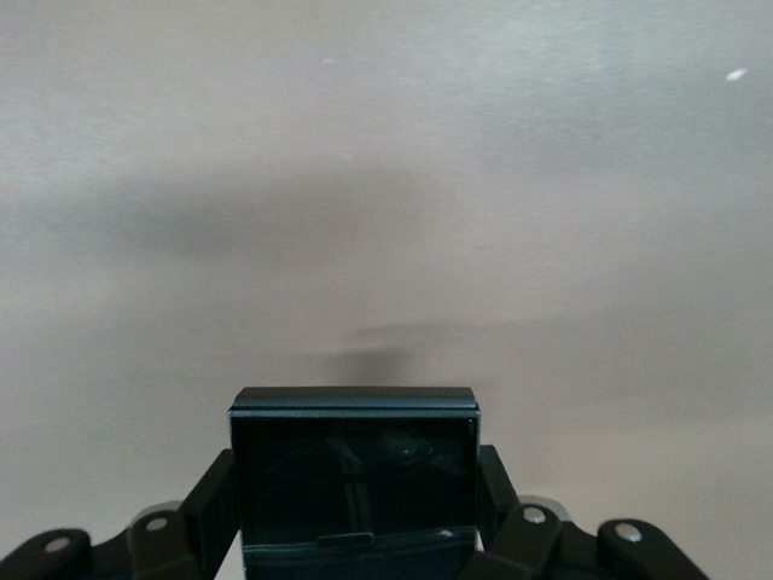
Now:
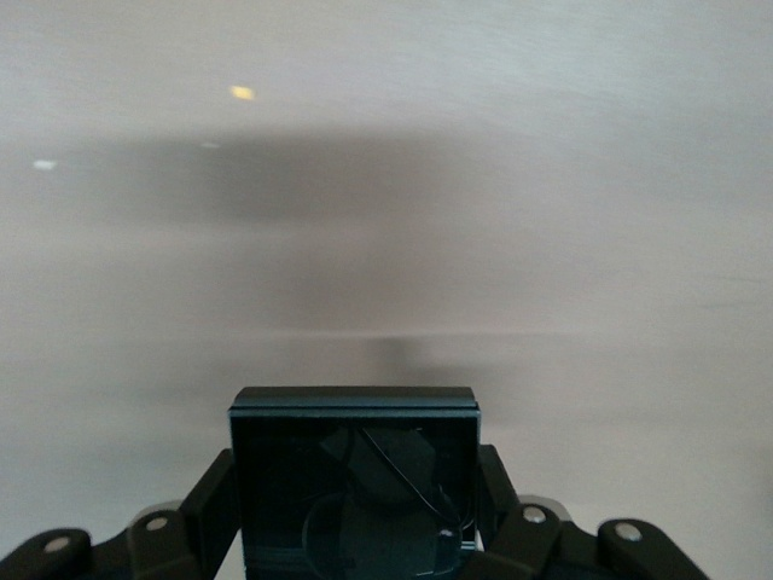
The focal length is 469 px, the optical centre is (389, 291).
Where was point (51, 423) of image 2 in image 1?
[657, 375]
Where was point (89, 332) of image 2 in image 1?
[733, 263]
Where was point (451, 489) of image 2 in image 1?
moved
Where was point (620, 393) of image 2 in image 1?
out of view
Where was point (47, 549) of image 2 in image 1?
on the gripper
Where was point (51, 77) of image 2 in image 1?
out of view
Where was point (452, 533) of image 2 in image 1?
moved
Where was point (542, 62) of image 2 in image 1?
out of view
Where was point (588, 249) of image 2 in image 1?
out of view
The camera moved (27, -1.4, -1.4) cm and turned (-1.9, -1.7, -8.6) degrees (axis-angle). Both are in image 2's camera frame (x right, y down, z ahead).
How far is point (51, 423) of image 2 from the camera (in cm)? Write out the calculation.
In image 1: (657, 375)
Lens distortion: small
Without the rotation = (657, 375) rotated by (1.9, 1.7, 8.6) degrees = (659, 401)
Disparity in x = 659 − 51 = 608 px
Pixels from centre = 659 − 389 = 270 px
Depth = (focal length × move right − pixels from centre × move ahead) ÷ disparity = (469 × 27 − 270 × (-1.4)) ÷ 608 = (12663 − (-378)) ÷ 608 = 13041 ÷ 608 = 21.4 cm
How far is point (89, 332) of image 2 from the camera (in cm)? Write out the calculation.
In image 1: (733, 263)
Lens distortion: small
Without the rotation = (733, 263) rotated by (1.9, 1.7, 8.6) degrees = (757, 301)
Disparity in x = 757 − 89 = 668 px
Pixels from centre = 757 − 389 = 368 px
Depth = (focal length × move right − pixels from centre × move ahead) ÷ disparity = (469 × 27 − 368 × (-1.4)) ÷ 668 = (12663 − (-515.2)) ÷ 668 = 13178.2 ÷ 668 = 19.7 cm
